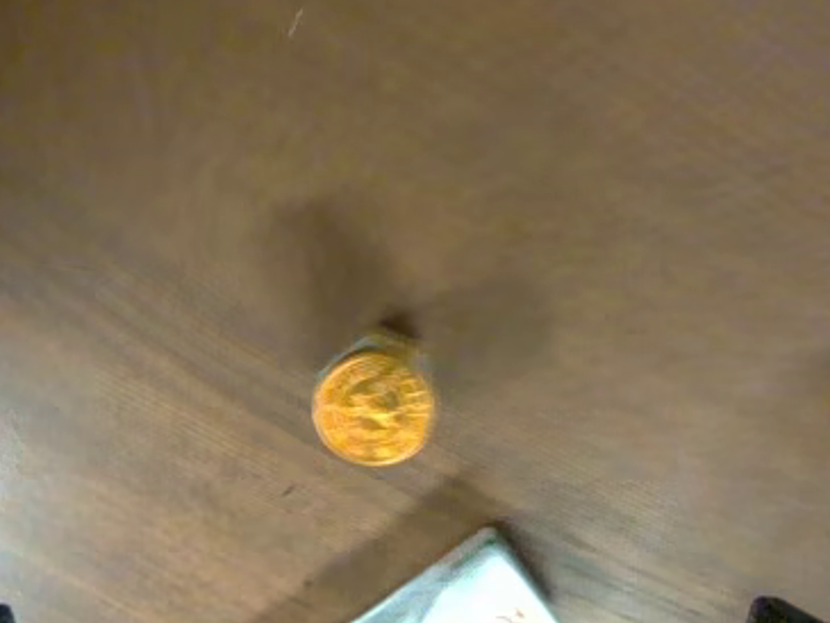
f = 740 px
### How broad is the gold-lidded jar? Measure in meters. Round it. Format: JSON
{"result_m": 0.04}

